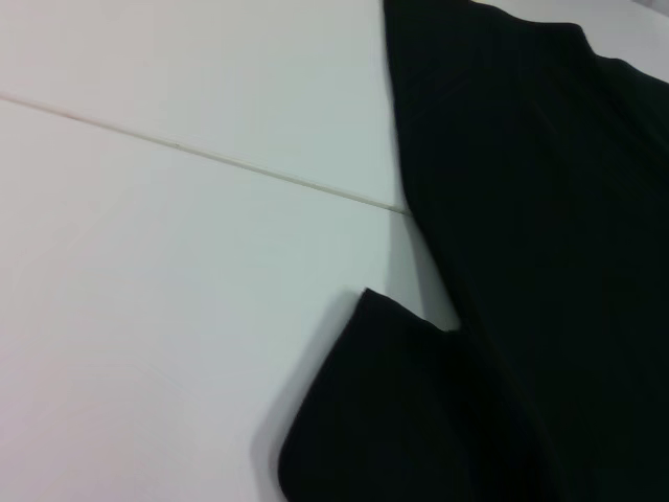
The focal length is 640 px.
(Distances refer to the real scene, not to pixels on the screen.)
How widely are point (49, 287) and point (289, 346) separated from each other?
0.318 ft

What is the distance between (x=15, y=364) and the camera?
0.731 feet

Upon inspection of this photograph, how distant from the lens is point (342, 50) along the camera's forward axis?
0.456 m

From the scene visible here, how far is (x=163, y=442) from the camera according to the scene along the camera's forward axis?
22.3 centimetres

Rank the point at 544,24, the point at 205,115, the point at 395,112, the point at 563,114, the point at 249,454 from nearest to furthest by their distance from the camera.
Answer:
the point at 249,454 → the point at 205,115 → the point at 395,112 → the point at 563,114 → the point at 544,24

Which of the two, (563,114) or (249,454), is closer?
(249,454)

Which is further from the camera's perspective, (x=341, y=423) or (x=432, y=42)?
(x=432, y=42)

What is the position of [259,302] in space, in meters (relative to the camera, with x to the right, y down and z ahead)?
(-0.030, 0.021, 0.279)

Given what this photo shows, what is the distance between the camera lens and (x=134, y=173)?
30.4 cm

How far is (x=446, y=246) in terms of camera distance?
1.141 feet

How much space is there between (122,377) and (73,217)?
0.080m

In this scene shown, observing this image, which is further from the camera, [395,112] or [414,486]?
[395,112]

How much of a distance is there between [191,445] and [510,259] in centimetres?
21.2

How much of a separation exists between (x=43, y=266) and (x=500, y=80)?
381mm

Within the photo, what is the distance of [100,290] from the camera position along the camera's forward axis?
0.255m

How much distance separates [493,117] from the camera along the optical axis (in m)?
0.462

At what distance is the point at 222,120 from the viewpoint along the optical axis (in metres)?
0.352

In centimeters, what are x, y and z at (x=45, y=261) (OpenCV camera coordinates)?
(-11.1, 0.3, 25.4)

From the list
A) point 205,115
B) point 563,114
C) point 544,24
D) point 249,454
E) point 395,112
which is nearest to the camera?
point 249,454

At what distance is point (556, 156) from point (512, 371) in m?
0.216

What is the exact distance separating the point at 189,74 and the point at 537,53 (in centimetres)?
34.1

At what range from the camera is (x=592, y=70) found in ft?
1.905

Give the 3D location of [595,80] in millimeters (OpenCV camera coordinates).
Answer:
(238, -155, 573)
